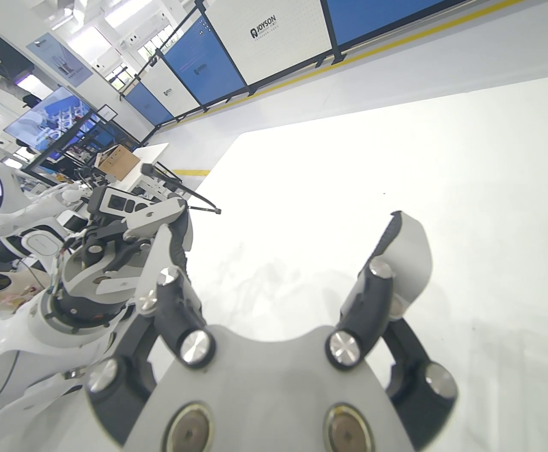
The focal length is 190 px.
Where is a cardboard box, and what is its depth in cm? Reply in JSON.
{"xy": [117, 160], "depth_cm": 137.0}
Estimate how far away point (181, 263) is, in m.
0.094
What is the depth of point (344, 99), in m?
1.694
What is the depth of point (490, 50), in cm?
119.7
